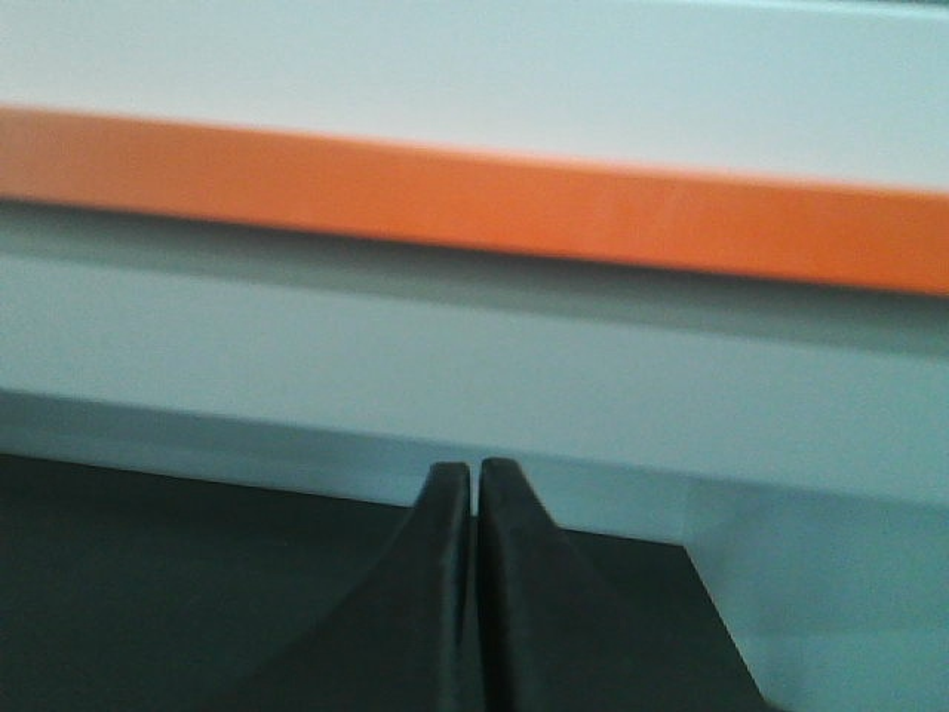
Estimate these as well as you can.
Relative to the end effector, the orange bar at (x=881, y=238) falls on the right.
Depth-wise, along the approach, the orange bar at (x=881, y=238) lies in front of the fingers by 91 mm.
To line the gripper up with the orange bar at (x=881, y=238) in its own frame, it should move 109 mm right and 24 mm up.
